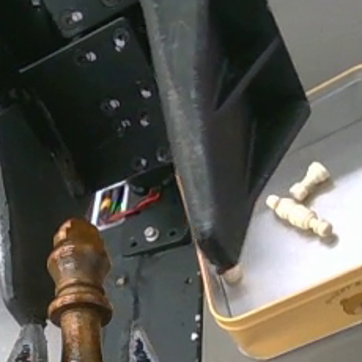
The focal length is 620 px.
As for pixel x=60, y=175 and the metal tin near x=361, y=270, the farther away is the metal tin near x=361, y=270.
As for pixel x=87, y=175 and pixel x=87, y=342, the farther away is pixel x=87, y=175.
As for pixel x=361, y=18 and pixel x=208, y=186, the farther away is pixel x=361, y=18.
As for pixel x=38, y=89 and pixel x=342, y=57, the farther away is pixel x=342, y=57.
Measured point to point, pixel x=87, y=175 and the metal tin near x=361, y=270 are 0.238 meters apart.
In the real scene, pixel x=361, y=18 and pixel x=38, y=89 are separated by 0.521 meters, point to point.
